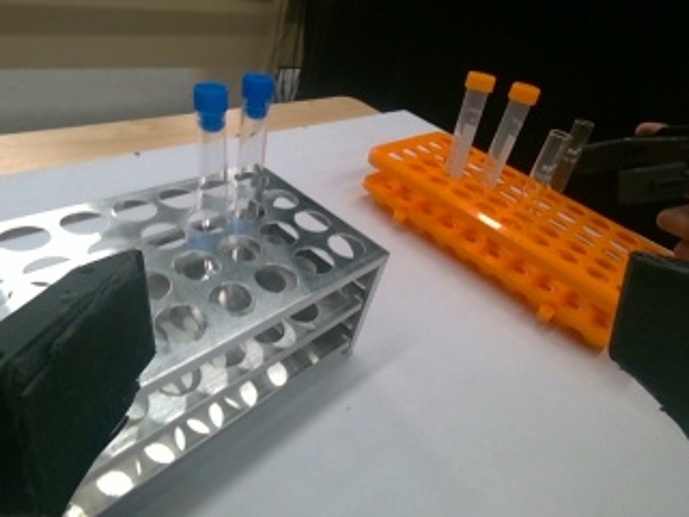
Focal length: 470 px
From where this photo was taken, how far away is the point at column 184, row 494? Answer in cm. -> About 19.0 cm
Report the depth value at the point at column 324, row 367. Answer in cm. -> About 26.2 cm
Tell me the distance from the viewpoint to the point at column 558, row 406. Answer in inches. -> About 11.3 in
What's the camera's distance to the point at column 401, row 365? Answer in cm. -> About 28.0 cm
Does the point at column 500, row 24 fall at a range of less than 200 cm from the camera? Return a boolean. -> True
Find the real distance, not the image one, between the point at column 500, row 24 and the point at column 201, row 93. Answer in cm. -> About 115.3 cm
